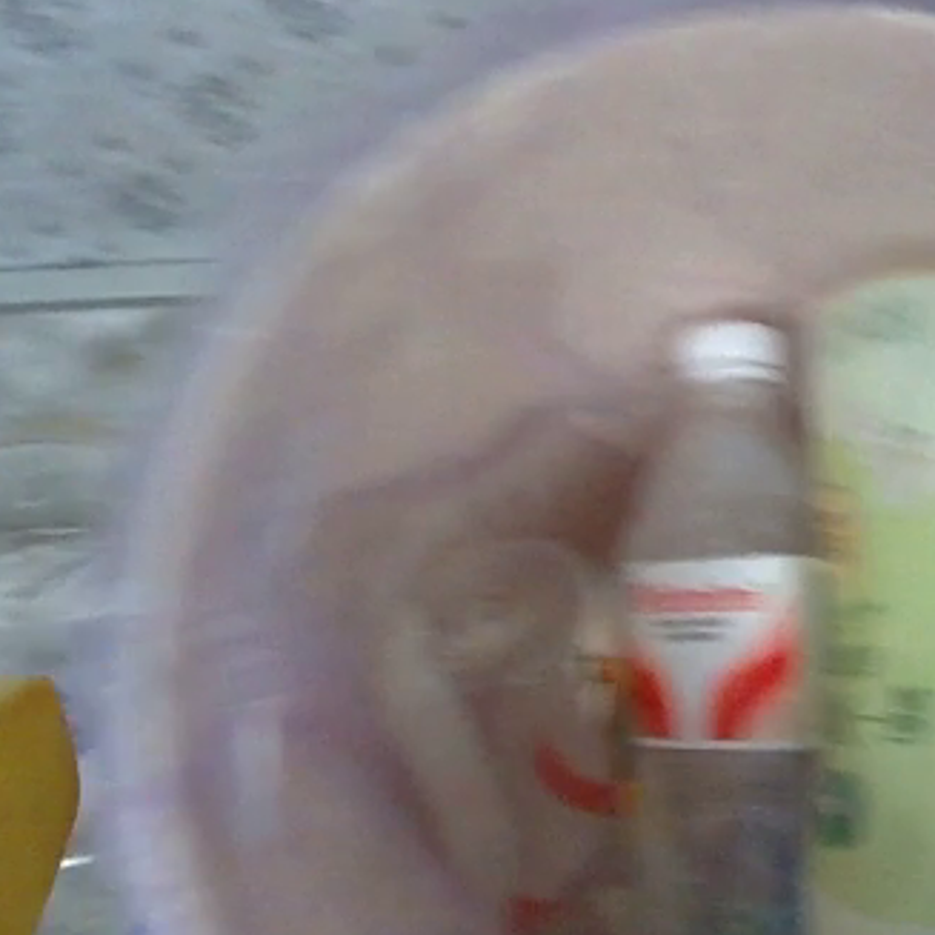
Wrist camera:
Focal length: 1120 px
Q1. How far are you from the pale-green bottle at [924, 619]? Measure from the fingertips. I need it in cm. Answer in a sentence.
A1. The gap between the jaw tips and the pale-green bottle at [924, 619] is about 19.0 centimeters.

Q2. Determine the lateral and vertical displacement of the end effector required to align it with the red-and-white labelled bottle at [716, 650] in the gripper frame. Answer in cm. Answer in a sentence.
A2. To center the red-and-white labelled bottle at [716, 650] on the tool axis, the gripper moves 2.8 centimeters to the right and 13.5 centimeters down.

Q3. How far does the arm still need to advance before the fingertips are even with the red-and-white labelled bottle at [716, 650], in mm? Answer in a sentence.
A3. Along where the gripper points, the separation between its tips and the red-and-white labelled bottle at [716, 650] is 156 millimeters.

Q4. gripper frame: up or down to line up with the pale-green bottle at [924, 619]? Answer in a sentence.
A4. For pointing at the pale-green bottle at [924, 619], the required vertical shift in the tool frame is down.

